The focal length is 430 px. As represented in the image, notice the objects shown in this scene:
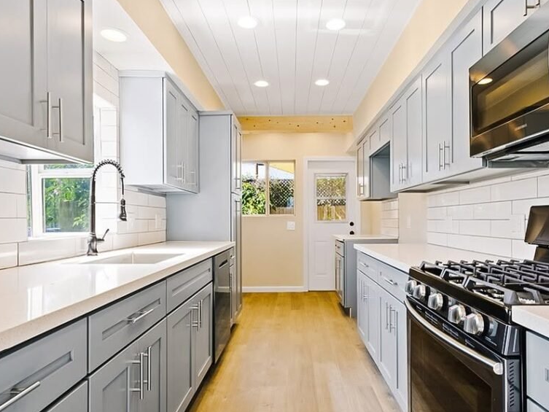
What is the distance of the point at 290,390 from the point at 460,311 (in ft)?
6.07

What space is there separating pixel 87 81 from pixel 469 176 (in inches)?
80.0

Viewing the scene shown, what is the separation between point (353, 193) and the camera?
6.50 metres

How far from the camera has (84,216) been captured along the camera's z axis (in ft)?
9.16

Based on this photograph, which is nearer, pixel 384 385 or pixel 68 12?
pixel 68 12

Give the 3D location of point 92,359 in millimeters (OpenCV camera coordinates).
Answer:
(-524, 443, 1233)

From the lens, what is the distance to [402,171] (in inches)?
130

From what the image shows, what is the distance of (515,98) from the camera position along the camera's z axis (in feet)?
4.97

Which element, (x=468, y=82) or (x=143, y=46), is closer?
(x=468, y=82)

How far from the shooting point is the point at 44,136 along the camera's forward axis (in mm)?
1582

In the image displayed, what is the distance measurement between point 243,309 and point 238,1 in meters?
3.64

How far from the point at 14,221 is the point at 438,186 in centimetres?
260

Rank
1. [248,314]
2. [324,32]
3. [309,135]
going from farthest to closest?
[309,135] → [248,314] → [324,32]

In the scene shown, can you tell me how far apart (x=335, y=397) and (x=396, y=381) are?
1.68 ft

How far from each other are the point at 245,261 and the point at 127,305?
5.02 meters

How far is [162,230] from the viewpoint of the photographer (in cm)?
396

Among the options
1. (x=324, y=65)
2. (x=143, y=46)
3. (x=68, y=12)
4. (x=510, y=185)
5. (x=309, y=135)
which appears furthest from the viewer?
(x=309, y=135)

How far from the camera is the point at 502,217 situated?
7.54 ft

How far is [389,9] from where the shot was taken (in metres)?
2.93

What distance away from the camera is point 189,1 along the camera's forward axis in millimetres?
2855

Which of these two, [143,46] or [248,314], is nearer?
[143,46]

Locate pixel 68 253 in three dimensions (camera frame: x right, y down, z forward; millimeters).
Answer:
(-1138, 262, 2375)

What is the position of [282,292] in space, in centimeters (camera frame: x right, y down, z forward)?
(12, 130, 642)
